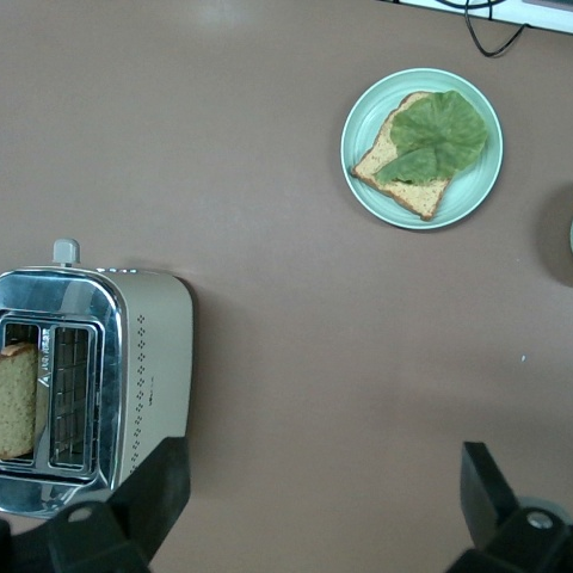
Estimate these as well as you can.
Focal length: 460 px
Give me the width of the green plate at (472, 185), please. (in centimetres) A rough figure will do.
Around 20 cm.
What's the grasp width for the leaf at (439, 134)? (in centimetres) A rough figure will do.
Around 10 cm.
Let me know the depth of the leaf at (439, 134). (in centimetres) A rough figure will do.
Around 56 cm.
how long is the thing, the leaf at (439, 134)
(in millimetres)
Around 147 mm.
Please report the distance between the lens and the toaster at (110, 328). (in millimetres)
Around 449 mm.
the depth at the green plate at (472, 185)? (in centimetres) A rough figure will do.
Around 58 cm.
